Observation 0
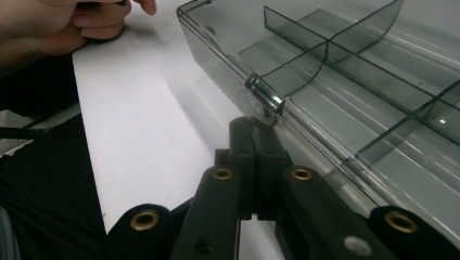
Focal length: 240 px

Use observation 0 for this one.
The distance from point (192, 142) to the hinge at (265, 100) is 2.6 in.
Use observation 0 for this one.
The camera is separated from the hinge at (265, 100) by 3.4 in.
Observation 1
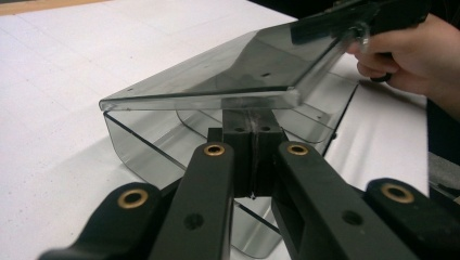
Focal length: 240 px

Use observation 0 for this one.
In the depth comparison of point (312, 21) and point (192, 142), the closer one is point (192, 142).
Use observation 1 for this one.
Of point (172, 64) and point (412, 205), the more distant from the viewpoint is point (172, 64).
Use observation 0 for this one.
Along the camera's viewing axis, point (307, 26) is 7.2 in out.
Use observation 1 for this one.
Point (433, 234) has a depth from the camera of 1.9 in.
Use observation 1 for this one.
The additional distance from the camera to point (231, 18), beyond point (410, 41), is 8.3 in.
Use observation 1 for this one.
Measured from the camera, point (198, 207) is 2.2 in away.
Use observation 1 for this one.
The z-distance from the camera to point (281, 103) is 3.2 in.
